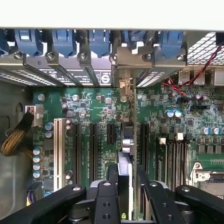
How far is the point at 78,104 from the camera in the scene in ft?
0.737

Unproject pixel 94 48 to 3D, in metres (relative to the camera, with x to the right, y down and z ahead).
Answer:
(-0.010, -0.036, 0.106)

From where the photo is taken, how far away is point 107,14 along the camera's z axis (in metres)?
0.073

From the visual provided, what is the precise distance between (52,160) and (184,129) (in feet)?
0.549

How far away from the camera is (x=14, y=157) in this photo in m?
0.195

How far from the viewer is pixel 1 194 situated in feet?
0.568

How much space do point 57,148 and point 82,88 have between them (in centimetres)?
7.7

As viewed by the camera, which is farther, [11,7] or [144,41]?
[144,41]

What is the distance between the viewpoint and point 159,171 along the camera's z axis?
0.225 metres

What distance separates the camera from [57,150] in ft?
0.700

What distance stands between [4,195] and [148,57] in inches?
7.26

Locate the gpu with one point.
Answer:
(127, 140)

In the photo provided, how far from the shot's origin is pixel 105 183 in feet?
0.358

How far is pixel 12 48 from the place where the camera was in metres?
0.113

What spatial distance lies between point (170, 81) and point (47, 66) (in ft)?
0.462

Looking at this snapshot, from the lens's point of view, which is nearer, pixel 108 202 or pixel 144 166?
pixel 108 202

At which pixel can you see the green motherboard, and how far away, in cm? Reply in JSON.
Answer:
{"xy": [98, 105], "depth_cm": 22.5}

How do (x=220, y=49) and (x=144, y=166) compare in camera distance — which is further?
(x=144, y=166)

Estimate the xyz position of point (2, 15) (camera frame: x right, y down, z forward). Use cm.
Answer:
(-4.2, -3.7, 7.1)
